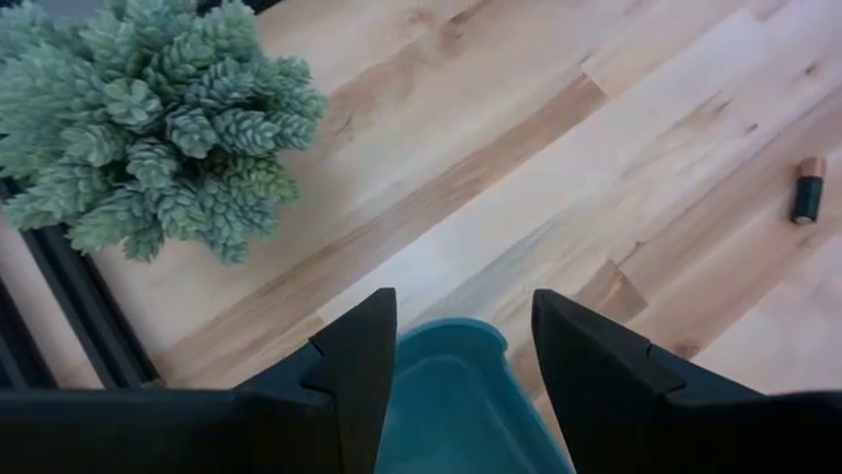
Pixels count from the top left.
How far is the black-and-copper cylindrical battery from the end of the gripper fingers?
About 348 mm.
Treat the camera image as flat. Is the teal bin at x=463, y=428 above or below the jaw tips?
Below.
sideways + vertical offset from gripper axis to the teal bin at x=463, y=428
14 mm right; 148 mm down.
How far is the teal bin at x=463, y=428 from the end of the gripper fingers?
About 189 mm.
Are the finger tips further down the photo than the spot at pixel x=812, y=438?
No.
